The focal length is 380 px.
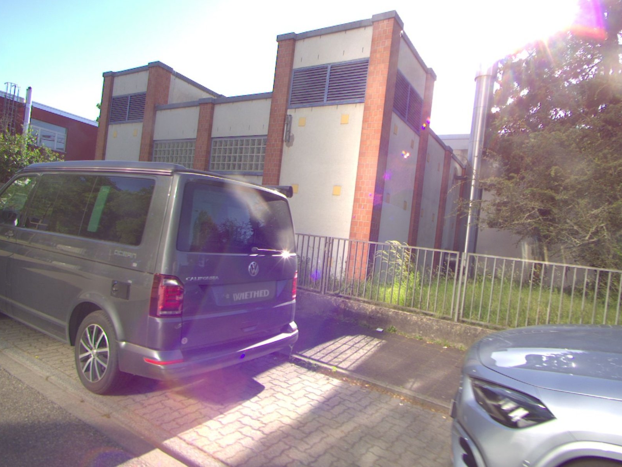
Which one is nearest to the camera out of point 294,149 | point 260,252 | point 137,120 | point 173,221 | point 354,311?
point 173,221

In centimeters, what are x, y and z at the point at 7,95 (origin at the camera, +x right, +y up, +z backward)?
(-2230, 975, -2996)

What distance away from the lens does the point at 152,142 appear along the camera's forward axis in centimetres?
1307

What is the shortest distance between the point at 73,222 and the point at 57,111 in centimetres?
3551

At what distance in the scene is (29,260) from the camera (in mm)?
3882

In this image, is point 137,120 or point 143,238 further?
point 137,120

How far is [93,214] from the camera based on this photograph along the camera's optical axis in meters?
3.55

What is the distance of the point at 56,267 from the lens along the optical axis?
142 inches

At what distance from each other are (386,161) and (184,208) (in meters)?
6.30

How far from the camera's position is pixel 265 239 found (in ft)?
12.3

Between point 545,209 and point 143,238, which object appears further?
point 545,209

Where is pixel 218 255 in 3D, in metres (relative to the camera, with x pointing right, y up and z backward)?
(-0.77, -0.18, -3.27)

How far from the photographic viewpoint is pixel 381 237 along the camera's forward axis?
9114mm

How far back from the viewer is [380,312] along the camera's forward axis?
21.2 ft

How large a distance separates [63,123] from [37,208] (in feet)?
115

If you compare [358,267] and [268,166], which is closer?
[358,267]

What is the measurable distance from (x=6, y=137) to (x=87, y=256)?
2991cm

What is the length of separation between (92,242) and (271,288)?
1615 millimetres

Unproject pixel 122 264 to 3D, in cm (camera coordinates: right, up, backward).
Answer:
(-149, -24, -313)

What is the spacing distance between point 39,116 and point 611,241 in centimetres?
3721

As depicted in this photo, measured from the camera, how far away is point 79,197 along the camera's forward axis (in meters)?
3.74

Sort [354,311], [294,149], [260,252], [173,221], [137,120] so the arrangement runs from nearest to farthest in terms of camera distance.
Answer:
[173,221], [260,252], [354,311], [294,149], [137,120]

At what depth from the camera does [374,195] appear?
27.4 feet
